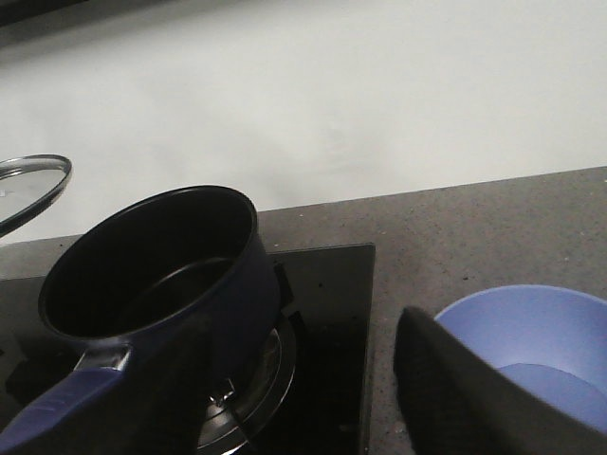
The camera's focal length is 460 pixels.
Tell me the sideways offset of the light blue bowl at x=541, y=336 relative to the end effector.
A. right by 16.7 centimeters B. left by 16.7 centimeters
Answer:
A.
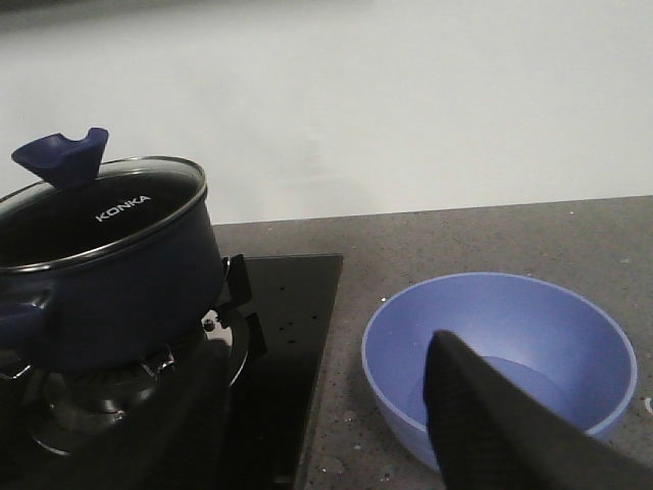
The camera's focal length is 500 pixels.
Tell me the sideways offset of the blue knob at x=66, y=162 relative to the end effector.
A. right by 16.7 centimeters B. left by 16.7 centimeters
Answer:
B.
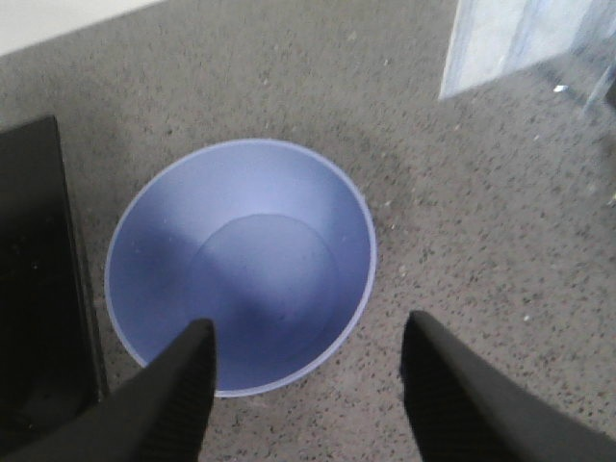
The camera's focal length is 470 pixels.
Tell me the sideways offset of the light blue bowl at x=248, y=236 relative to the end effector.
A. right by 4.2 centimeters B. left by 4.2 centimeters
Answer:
B.
